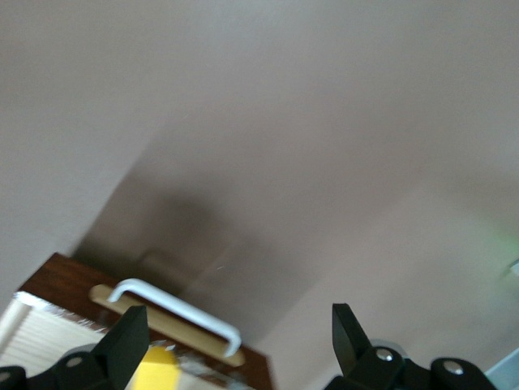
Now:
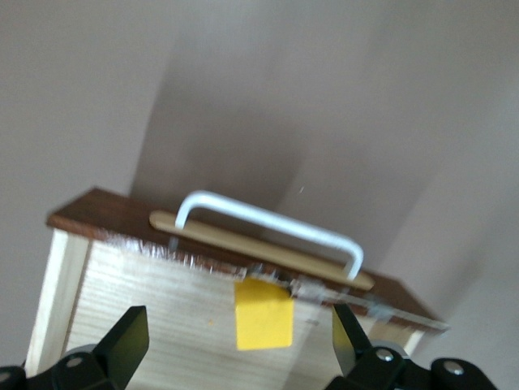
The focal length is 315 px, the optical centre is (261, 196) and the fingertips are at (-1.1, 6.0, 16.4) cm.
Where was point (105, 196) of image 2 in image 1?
[62, 263]
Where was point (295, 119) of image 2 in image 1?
[225, 217]
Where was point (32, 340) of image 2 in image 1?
out of view
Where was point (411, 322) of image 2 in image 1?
out of view
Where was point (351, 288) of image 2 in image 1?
[224, 365]
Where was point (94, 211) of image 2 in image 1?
[50, 281]
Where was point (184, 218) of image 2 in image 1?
[116, 298]
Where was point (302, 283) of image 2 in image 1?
[189, 359]
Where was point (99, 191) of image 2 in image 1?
[58, 256]
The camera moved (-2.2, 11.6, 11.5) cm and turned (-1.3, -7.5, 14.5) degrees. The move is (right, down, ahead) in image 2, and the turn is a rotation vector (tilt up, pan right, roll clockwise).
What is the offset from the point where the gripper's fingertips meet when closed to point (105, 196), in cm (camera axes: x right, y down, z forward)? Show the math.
In image 1: (62, 263)
Lens distortion: small
Corrected for the turn = (62, 263) rotated by (1.3, 7.5, -14.5) degrees = (136, 291)
Shift in y = 291 − 196 = 95 px
Pixels from centre = 291 − 196 = 95 px
Depth = (focal length × move down − pixels from centre × move ahead) / shift = (315 × 11.6 − 95 × 11.5) / 95 = (3654 − 1092.5) / 95 = 2561.5 / 95 = 27.0 cm
Right of the camera = (x − centre x) × depth / focal length = (105 − 261) × 27.0 / 315 = -13.4 cm
Down from the camera = (y − centre y) × depth / focal length = (196 − 196) × 27.0 / 315 = 0.0 cm
Offset = (right, down, depth) − fingertips = (-13.4, 0.0, 27.0) − (-1.1, 6.0, 16.4) = (-12.3, -6.0, 10.6) cm
Between the fingers? no
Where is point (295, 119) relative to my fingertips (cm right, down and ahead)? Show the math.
In image 1: (225, 217)
Lens distortion: small
Corrected for the turn = (225, 217) rotated by (1.3, 7.5, -14.5) degrees = (271, 213)
Shift in y = 213 − 119 = 94 px
Pixels from centre = 213 − 196 = 17 px
Depth = (focal length × move down − pixels from centre × move ahead) / shift = (315 × 11.6 − 17 × 11.5) / 94 = (3654 − 195.5) / 94 = 3458.5 / 94 = 36.8 cm
Right of the camera = (x − centre x) × depth / focal length = (295 − 261) × 36.8 / 315 = 4.0 cm
Down from the camera = (y − centre y) × depth / focal length = (119 − 196) × 36.8 / 315 = -9.0 cm
Offset = (right, down, depth) − fingertips = (4.0, -9.0, 36.8) − (-1.1, 6.0, 16.4) = (5.1, -15.0, 20.4) cm
Between the fingers? no
